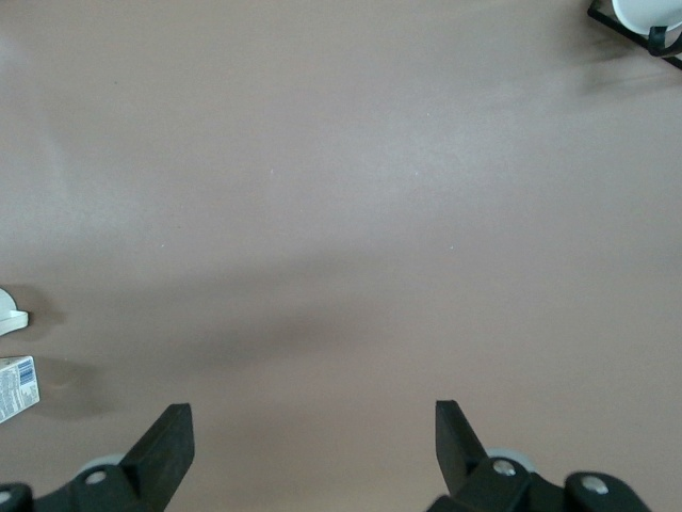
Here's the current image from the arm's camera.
Camera-to-milk at 16,388 range?
(A) 58.1 cm
(B) 27.7 cm
-> A
Can you tell how far pixel 41,174 is from the camera?
(A) 57.7 cm
(B) 114.0 cm
(C) 81.1 cm
-> A
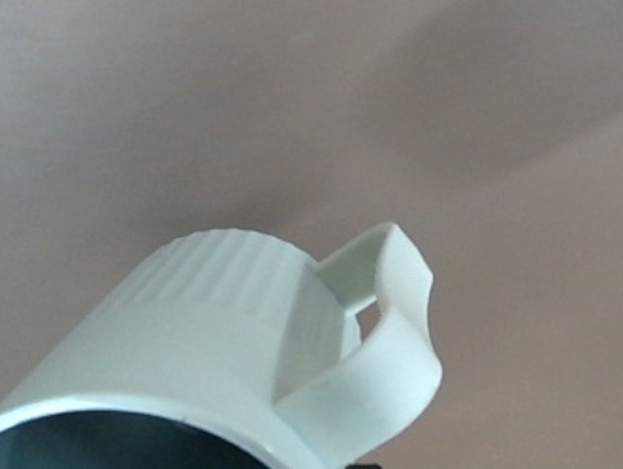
Camera-to-pixel 484,264 range?
(A) 6.8 cm
(B) 20.4 cm
(C) 11.7 cm
(D) 35.5 cm
-> D
Can you tell how far the cup at 187,383 is from the camera?
(A) 108.3 cm
(B) 27.2 cm
(C) 13.6 cm
(D) 54.2 cm
-> C
